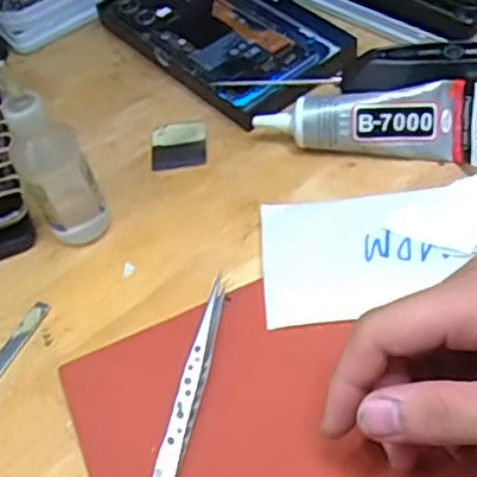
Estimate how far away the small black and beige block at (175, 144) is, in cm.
42.4
